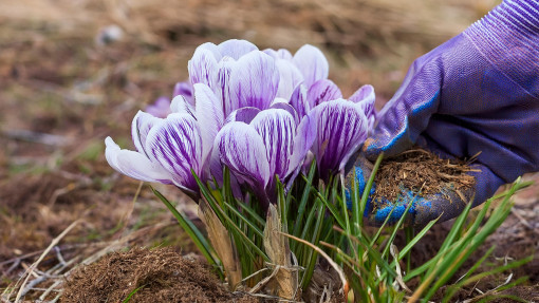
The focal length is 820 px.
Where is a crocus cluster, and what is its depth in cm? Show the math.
Position in the image: (247, 120)
Edge pixels: (106, 144), (372, 99)
Span in the image = √((372 - 106)² + (144 - 99)²) = 270 px
Real span ≈ 14.4 cm
Depth = focal length × real span / span in the image = 820 × 14.4 / 270 = 43.7 cm
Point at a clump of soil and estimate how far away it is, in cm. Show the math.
Position in the image: (420, 174)
Edge pixels: (375, 177), (470, 170)
Span in the image = √((470 - 375)² + (177 - 170)²) = 95 px
Real span ≈ 5.4 cm
Depth = focal length × real span / span in the image = 820 × 5.4 / 95 = 46.6 cm
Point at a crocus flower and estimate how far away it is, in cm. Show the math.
Position in the image: (170, 144)
Edge pixels: (121, 172), (218, 116)
Span in the image = √((218 - 121)² + (172 - 116)²) = 112 px
Real span ≈ 5.9 cm
Depth = focal length × real span / span in the image = 820 × 5.9 / 112 = 43.2 cm
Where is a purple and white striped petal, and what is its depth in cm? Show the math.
Position in the image: (207, 117)
Edge pixels: (204, 84), (205, 162)
Span in the image = √((205 - 204)² + (162 - 84)²) = 78 px
Real span ≈ 4.0 cm
Depth = focal length × real span / span in the image = 820 × 4.0 / 78 = 42.1 cm
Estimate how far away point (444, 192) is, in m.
0.458
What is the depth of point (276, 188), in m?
0.441
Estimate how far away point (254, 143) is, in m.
0.418
